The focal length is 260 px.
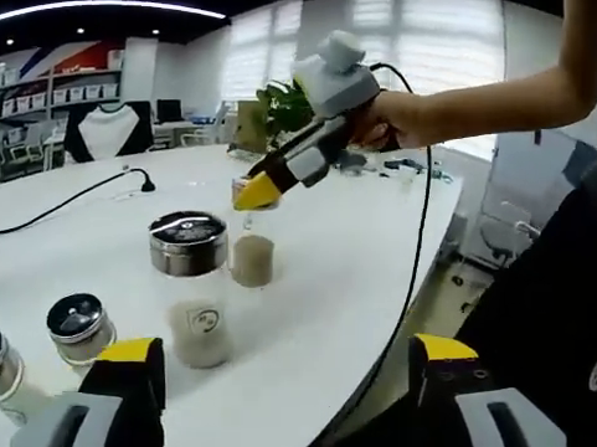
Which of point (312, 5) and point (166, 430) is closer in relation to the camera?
point (166, 430)

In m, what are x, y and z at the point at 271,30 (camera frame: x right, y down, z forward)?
(-0.348, -2.657, 2.864)

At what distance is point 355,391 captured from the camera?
0.19 meters

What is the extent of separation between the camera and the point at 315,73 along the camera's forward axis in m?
0.21

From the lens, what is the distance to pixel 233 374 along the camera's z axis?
187 mm

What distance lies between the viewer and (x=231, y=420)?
0.480ft

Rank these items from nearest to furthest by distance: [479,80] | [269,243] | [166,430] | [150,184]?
1. [166,430]
2. [269,243]
3. [150,184]
4. [479,80]

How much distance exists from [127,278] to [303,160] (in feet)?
0.83

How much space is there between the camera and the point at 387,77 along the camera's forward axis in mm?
2163

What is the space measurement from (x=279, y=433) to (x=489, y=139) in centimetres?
238.1

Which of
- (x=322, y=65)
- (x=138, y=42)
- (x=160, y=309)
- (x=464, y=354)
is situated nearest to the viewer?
(x=464, y=354)

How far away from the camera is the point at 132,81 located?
3.52 m

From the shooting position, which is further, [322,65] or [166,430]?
[322,65]

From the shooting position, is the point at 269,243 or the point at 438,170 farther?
the point at 438,170

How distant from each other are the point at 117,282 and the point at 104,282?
1.8cm

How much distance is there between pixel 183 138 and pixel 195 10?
2394 millimetres

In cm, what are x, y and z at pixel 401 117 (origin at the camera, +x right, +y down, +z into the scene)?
(9.6, -9.8, 21.5)

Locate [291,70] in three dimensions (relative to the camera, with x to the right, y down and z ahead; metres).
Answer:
(-0.078, -1.906, 2.852)

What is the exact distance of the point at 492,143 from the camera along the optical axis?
1661 millimetres

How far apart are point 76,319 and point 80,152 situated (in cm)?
122.2

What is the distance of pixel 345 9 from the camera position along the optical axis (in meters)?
2.17

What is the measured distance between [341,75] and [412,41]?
2563 mm

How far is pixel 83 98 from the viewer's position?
2930mm
